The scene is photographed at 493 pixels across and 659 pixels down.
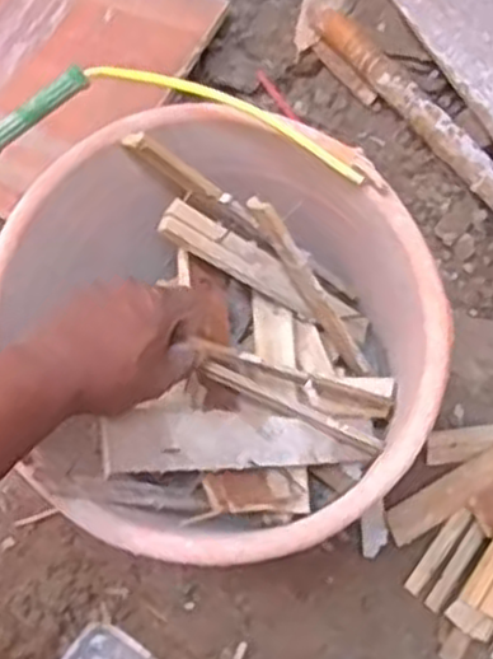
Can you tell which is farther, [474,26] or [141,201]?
[474,26]

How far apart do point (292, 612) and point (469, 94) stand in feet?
1.665

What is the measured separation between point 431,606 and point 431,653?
34mm

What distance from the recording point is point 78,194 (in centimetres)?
67.4

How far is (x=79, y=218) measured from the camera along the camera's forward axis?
0.688 m

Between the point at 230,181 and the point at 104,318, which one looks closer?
the point at 104,318

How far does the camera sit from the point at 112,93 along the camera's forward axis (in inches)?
36.01

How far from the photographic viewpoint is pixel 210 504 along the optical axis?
0.649 metres

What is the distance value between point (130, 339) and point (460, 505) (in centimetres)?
32.5

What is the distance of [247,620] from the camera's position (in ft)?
2.448

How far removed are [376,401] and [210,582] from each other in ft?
0.684

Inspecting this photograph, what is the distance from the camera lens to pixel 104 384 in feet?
1.747

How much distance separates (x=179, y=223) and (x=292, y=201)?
0.083 metres

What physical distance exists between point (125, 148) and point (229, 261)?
11.4 centimetres

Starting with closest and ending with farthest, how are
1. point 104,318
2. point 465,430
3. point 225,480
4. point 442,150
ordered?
point 104,318, point 225,480, point 465,430, point 442,150

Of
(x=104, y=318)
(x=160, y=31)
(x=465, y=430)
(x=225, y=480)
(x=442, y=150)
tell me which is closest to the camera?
(x=104, y=318)

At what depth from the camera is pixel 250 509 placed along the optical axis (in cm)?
64.9

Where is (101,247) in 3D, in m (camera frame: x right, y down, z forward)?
(-0.111, -0.063, 0.714)

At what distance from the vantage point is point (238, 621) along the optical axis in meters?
0.748

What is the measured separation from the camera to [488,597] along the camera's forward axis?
658 mm

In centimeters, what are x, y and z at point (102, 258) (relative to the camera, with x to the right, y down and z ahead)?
(-11.1, -5.5, 72.0)

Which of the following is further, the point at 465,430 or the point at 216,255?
the point at 465,430

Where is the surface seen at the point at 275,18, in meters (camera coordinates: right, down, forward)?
(0.032, -0.343, 1.006)
